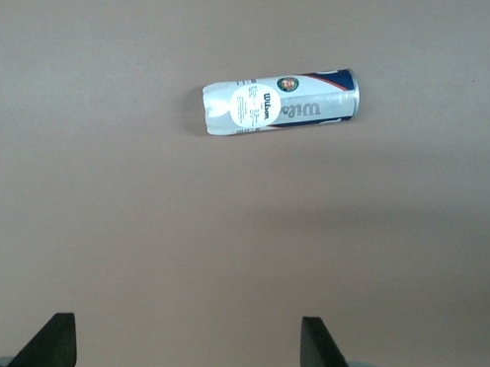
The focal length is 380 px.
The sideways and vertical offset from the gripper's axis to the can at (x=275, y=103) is 9.4 cm to the right and 15.4 cm up.
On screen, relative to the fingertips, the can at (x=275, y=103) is higher.
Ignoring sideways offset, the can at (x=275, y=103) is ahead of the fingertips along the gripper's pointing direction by 37.3 cm.
